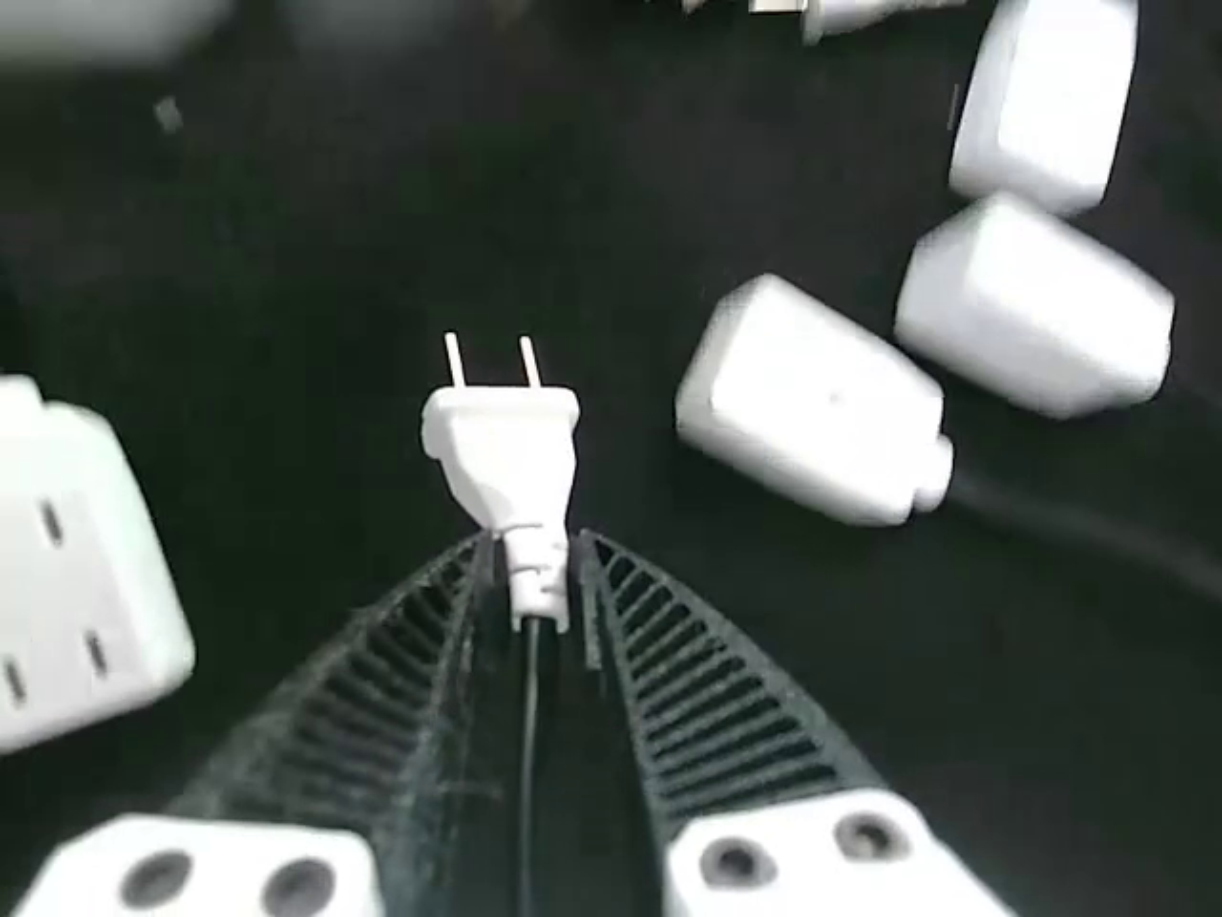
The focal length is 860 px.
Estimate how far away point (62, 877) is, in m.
0.068
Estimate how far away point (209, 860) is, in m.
0.070
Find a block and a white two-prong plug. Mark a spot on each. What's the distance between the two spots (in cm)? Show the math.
Block: pixel (77, 575), depth ≈ 13.5 cm
White two-prong plug: pixel (501, 449), depth ≈ 12.7 cm
Offset in the image plane ≈ 6.9 cm
Depth offset = 13.5 - 12.7 = 0.8 cm
Straight-line distance = √(offset in the image plane² + depth offset²) = √(6.9² + 0.8²) = 6.9 cm
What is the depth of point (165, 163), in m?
0.164
